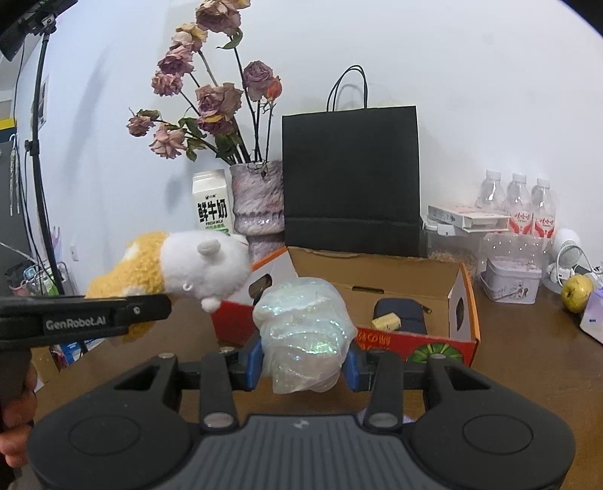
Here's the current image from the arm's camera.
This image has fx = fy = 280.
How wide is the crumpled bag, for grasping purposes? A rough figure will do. 43 mm.
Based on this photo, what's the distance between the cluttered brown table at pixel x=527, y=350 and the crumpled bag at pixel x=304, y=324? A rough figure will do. 350 mm.
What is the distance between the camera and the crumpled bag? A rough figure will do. 121 mm.
